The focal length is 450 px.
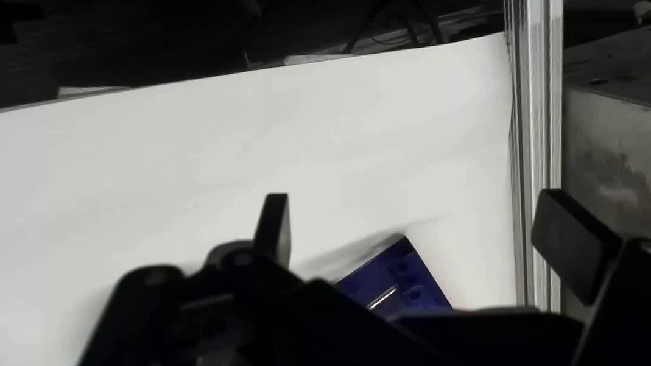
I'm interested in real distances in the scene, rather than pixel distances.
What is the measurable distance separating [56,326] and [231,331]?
439 mm

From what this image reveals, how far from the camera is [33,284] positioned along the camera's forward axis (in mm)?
446

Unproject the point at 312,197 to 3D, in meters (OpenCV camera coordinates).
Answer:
(-0.013, 0.015, 0.460)

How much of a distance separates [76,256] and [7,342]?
0.385 feet

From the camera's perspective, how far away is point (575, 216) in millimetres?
135

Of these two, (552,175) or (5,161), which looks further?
(552,175)

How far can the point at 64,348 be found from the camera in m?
0.471

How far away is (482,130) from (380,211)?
0.452 feet

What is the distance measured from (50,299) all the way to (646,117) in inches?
23.31

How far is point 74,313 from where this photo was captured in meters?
0.462

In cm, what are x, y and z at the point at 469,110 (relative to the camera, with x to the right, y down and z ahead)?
(15.0, -7.5, 45.7)

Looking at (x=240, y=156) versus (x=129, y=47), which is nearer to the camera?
(x=240, y=156)

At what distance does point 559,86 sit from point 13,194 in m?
0.532

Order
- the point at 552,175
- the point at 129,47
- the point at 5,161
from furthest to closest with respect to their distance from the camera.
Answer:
the point at 129,47
the point at 552,175
the point at 5,161

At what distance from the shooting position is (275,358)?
105 mm

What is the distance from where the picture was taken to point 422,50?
1.416 ft

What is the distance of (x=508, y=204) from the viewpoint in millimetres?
500

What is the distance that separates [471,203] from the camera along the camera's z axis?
1.609 ft

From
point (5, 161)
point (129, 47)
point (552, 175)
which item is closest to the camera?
point (5, 161)

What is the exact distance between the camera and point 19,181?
41.5cm

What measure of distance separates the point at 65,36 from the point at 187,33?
0.900 feet

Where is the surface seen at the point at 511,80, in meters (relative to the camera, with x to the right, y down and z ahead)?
(0.192, -0.106, 0.453)
